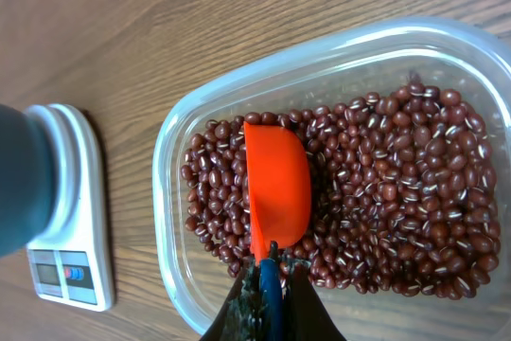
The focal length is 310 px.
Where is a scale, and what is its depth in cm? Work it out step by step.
Position in the image: (68, 251)
Edge pixels: (55, 104), (73, 305)
Apparent size = √((73 − 55)² + (305 − 104)²) = 202 px
Physical size ≈ 21.6 cm
Distance from the camera = focal length × physical size ÷ apparent size = 310 × 21.6 ÷ 202 = 33.1 cm
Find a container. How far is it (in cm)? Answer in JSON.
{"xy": [242, 91], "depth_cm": 13.4}
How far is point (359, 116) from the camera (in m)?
0.138
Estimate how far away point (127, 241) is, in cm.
29.9
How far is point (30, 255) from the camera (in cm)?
37.5
